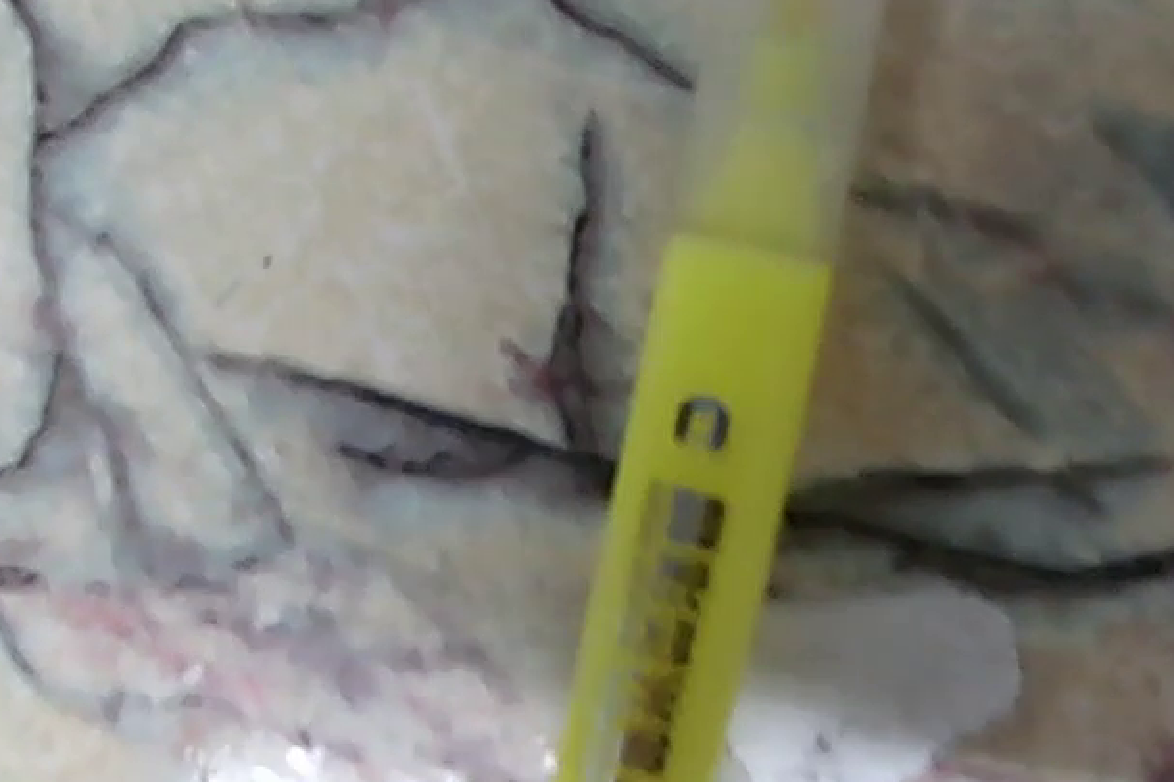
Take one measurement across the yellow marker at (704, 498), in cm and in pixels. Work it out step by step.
Physical span ~ 1.5 cm
Endpoints: (616, 479), (781, 515)
Span in the image = sqrt((781 - 616)**2 + (515 - 479)**2) = 169 px
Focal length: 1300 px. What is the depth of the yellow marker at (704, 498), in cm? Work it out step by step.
Depth = focal length * physical span / span in the image = 1300 * 1.5 / 169 = 11.5 cm
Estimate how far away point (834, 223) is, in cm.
11.5
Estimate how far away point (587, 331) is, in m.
0.127
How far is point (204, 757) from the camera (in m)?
0.142
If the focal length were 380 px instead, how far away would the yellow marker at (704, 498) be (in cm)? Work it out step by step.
Depth = focal length * physical span / span in the image = 380 * 1.5 / 169 = 3.4 cm
